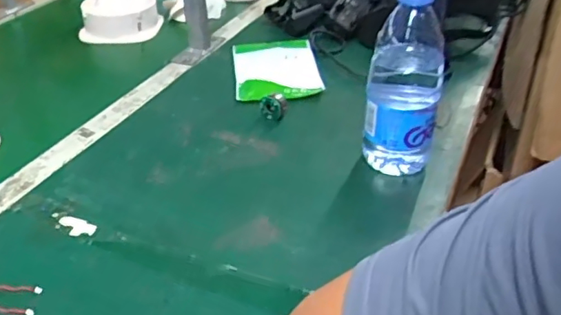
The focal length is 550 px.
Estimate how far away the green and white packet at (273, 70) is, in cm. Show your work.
Opposite edges: (234, 75), (318, 68)
Actual size ≈ 12.2 cm
Size in the image = √((318 - 234)² + (75 - 68)²) = 84 px
Distance from the camera = focal length · actual size / size in the image = 550 · 12.2 / 84 = 79.9 cm
